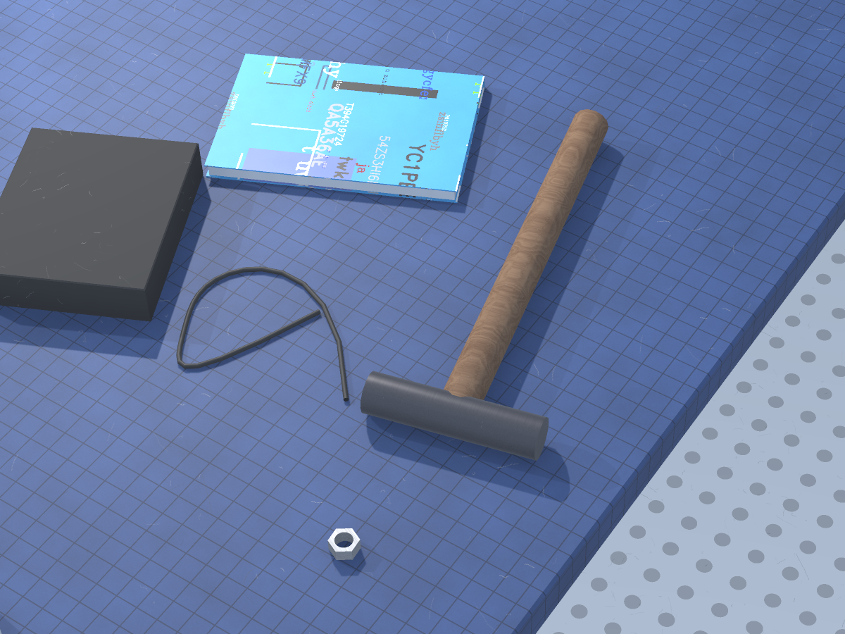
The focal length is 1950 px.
- distance camera to the box at (94, 222): 1.3 m
- the hammer at (498, 322) camera distance: 1.2 m
- the book at (348, 127) distance from viewpoint: 1.3 m
